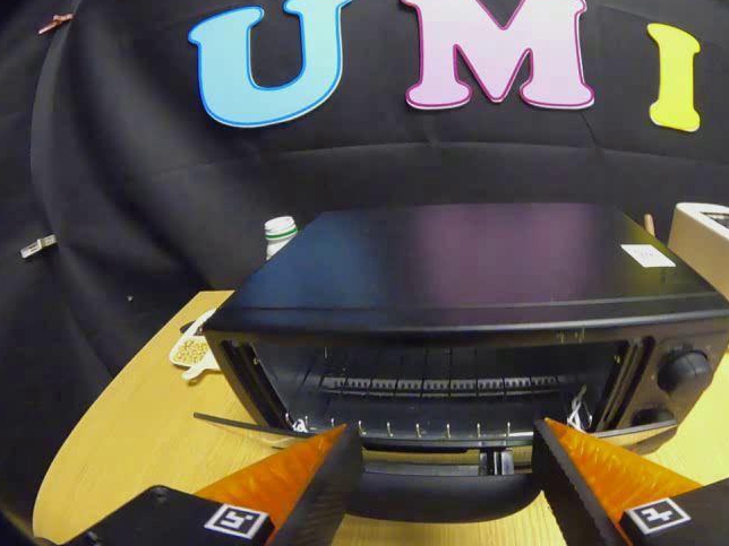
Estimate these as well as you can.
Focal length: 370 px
The camera depth at point column 665, row 445 is 21.9 centimeters.
Point column 626, row 349 has a depth from the camera of 17.0 centimeters.
Of point column 152, row 155 and point column 383, row 33, the one farther from the camera is point column 152, row 155.
